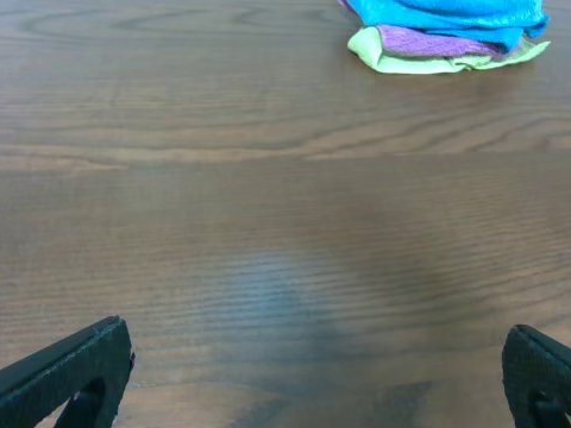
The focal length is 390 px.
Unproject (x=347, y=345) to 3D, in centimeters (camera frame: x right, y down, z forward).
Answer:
(3.6, 7.5, 21.9)

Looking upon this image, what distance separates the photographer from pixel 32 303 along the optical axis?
23.7 cm

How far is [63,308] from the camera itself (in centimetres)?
23.5

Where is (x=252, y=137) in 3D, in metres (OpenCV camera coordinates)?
(-0.027, -0.066, 0.334)

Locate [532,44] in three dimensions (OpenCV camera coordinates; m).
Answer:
(0.287, -0.197, 0.423)

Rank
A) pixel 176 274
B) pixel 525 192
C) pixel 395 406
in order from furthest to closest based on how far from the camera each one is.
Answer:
pixel 525 192 > pixel 176 274 > pixel 395 406

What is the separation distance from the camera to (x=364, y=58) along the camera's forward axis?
0.41m

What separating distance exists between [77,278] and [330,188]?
0.18m

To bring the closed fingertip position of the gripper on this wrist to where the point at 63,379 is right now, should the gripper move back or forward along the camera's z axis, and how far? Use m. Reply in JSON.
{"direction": "back", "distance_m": 0.021}

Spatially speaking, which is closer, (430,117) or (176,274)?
(176,274)

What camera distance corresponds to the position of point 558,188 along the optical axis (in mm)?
296

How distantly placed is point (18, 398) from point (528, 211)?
1.038 feet

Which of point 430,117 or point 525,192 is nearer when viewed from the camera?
point 525,192

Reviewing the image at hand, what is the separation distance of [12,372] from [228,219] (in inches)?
8.12

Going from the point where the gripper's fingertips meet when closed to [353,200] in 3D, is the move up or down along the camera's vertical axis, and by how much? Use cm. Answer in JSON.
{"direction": "up", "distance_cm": 4.5}

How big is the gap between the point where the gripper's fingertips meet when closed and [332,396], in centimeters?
12.5

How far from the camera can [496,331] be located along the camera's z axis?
0.22m

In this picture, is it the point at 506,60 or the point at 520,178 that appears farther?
the point at 506,60

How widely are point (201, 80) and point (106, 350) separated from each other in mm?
345

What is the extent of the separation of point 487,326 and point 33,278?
27.9cm

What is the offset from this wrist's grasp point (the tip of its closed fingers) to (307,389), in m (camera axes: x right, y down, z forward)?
(0.005, 0.059, 0.110)

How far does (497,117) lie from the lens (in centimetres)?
35.6

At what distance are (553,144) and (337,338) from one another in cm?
27.6

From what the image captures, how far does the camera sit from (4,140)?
1.079 feet

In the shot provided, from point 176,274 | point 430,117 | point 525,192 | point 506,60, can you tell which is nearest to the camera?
point 176,274

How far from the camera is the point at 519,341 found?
3.34 inches

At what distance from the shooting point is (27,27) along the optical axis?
1.482 ft
